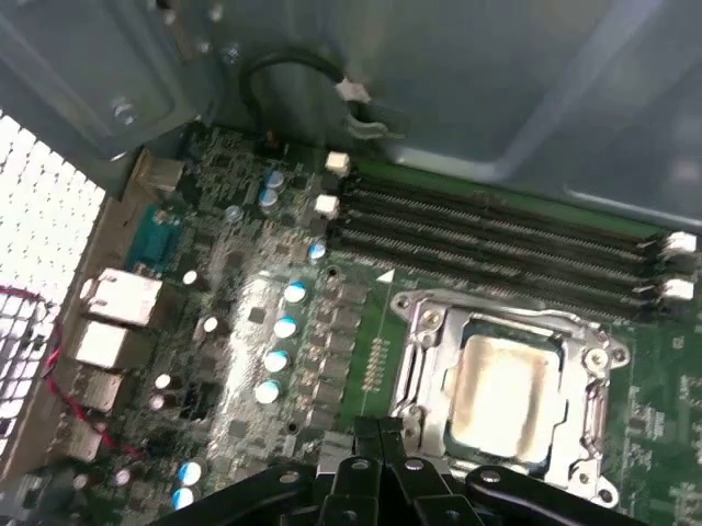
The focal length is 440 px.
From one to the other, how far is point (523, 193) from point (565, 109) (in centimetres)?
5.9

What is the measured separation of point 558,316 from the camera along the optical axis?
0.184 metres

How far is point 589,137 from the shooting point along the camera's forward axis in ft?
0.504

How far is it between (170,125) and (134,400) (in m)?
0.108

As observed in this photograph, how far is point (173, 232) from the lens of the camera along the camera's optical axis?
0.190 m

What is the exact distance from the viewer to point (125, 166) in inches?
6.47

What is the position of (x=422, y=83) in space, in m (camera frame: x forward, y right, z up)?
(0.152, 0.026, 0.065)

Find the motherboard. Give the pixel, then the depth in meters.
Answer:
(253, 328), 0.183 meters

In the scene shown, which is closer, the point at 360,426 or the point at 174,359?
the point at 360,426

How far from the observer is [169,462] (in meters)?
0.170

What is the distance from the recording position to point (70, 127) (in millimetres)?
132

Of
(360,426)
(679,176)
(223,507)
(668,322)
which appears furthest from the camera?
(668,322)

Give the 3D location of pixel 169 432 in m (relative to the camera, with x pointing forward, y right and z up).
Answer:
(0.172, -0.071, -0.066)

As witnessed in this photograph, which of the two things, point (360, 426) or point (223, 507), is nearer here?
point (223, 507)

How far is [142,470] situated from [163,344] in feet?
0.160

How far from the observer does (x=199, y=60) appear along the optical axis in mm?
144

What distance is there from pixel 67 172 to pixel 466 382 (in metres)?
0.160

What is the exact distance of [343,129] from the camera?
18.8 cm
